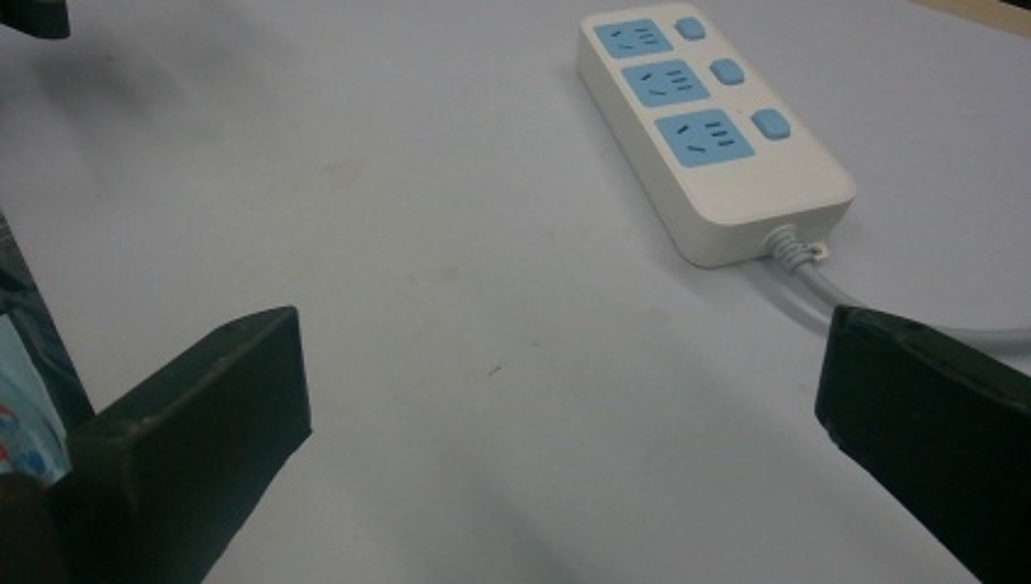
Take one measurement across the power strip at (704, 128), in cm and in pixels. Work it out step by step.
Real size ~ 7.4 cm
Endpoints: (635, 167), (771, 91)
Size in the image = sqrt((771 - 635)**2 + (167 - 91)**2) = 156 px
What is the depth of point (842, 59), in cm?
31.0
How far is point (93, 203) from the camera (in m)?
0.255
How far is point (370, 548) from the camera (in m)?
0.162
